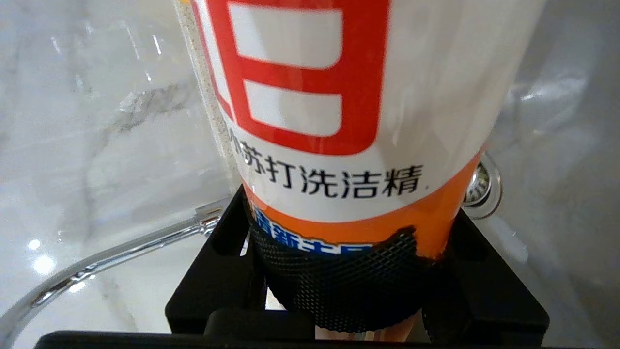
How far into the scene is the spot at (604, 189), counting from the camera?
~315 millimeters.
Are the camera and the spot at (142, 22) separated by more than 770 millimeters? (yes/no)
No.
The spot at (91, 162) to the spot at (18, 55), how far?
~136 millimeters.
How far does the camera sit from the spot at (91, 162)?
~405 millimeters.
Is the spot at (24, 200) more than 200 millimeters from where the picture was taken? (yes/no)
Yes.
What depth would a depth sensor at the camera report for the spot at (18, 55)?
~348 millimeters.
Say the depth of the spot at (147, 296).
~520 millimeters.
